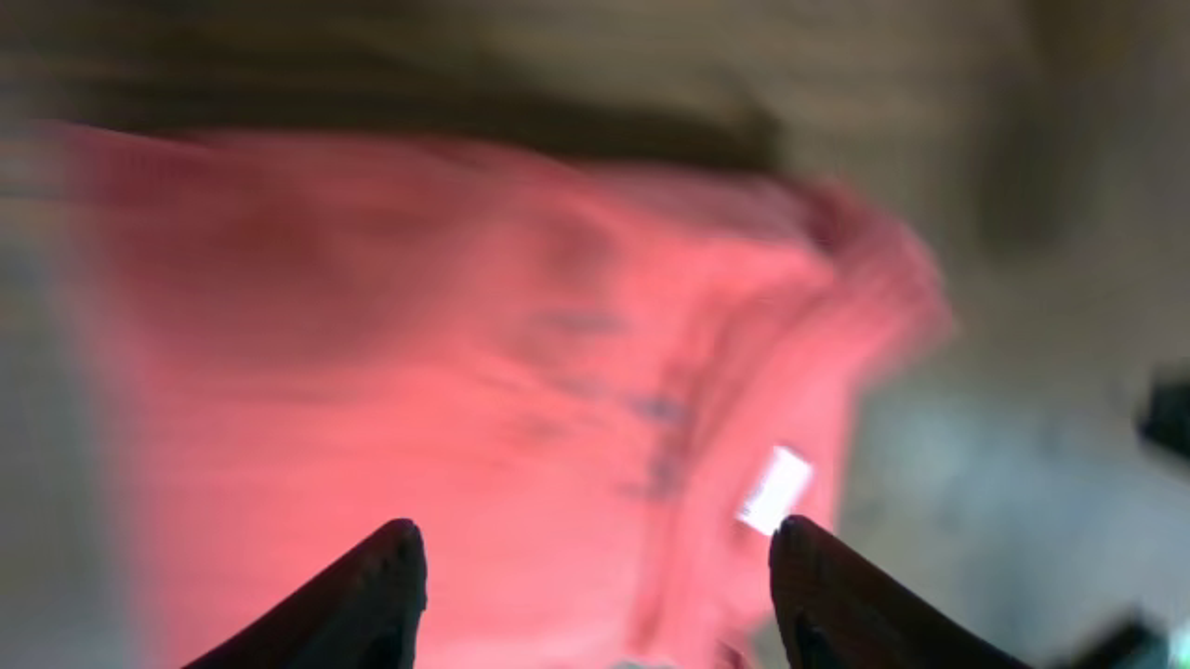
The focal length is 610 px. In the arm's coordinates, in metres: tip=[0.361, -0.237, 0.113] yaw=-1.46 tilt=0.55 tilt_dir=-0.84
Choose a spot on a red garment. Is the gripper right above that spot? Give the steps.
Red garment: at (502, 344)
Going straight down, the gripper lands at: (436, 389)
Gap right in the picture ~ 0.023 m
Gap up in the picture ~ 0.015 m
Picture right, in the arm's axes = (cos(yaw), sin(yaw)) = (cos(-1.46), sin(-1.46)) = (0.111, -0.994)
Picture up, in the arm's axes = (-sin(yaw), cos(yaw)) = (0.994, 0.111)
Move = gap right * picture right + gap up * picture up = 0.023 * (0.111, -0.994) + 0.015 * (0.994, 0.111) = (0.017, -0.021) m
Goal = tip + move = (0.361, -0.237) + (0.017, -0.021) = (0.378, -0.258) m
Distance to move = sqrt(0.017**2 + (-0.021)**2) = 0.027 m
Lined up (within 0.02 m)? 0.027 >= 0.02, so no
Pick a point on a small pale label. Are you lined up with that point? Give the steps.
Small pale label: at (783, 484)
Going straight down, the gripper lands at: (436, 389)
Gap right in the picture ~ 0.121 m
Gap up in the picture ~ -0.040 m
Picture right, in the arm's axes = (cos(yaw), sin(yaw)) = (cos(-1.46), sin(-1.46)) = (0.111, -0.994)
Picture up, in the arm's axes = (-sin(yaw), cos(yaw)) = (0.994, 0.111)
Move = gap right * picture right + gap up * picture up = 0.121 * (0.111, -0.994) + (-0.040) * (0.994, 0.111) = (-0.026, -0.125) m
Goal = tip + move = (0.361, -0.237) + (-0.026, -0.125) = (0.335, -0.362) m
Distance to move = sqrt((-0.026)**2 + (-0.125)**2) = 0.128 m
Lined up (within 0.02 m)? 0.128 >= 0.02, so no
